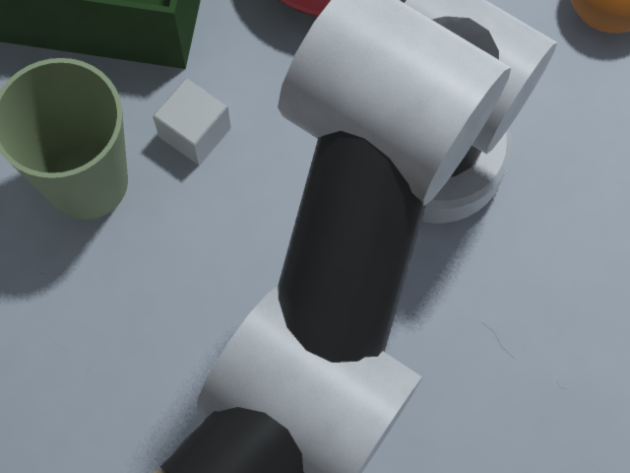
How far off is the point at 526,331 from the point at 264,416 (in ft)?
0.93

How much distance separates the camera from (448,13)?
0.59 meters

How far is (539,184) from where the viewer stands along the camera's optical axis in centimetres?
74.9

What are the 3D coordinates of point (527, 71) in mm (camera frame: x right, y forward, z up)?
(111, 583, 86)

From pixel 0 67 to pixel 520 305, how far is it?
15.29 inches

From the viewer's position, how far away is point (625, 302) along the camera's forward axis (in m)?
0.72

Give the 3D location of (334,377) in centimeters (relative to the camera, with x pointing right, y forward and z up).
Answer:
(0.8, 48.1, -6.1)

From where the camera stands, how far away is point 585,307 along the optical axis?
722mm

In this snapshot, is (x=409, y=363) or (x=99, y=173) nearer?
(x=99, y=173)

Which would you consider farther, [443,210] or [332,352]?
[443,210]

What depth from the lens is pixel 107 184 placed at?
0.69 m

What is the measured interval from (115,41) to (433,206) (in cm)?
24.1

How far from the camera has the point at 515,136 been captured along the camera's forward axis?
760 mm

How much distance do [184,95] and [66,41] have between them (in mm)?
100

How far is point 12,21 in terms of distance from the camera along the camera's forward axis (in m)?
0.75

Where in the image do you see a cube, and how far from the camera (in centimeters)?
[192,121], 72.2 centimeters

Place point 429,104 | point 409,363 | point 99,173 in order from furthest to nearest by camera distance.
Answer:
1. point 409,363
2. point 99,173
3. point 429,104

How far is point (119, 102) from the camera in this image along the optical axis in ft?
2.14
